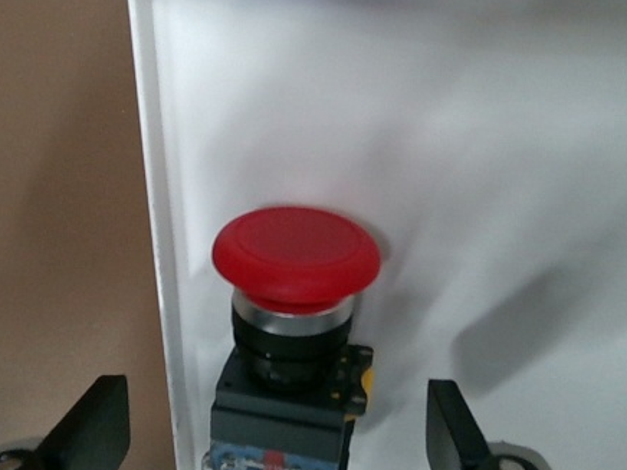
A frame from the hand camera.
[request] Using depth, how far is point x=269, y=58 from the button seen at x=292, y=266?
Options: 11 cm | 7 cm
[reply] 7 cm
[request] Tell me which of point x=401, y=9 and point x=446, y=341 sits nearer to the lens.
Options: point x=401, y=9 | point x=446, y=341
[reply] point x=401, y=9
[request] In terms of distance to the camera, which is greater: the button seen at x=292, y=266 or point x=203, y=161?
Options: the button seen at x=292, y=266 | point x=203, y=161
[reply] point x=203, y=161
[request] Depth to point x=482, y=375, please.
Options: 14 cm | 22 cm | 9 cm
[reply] 22 cm
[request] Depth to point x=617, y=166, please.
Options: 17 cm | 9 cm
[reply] 17 cm
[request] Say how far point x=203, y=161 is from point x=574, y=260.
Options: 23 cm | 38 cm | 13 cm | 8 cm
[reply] 13 cm
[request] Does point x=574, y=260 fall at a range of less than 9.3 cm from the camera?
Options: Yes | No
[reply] No
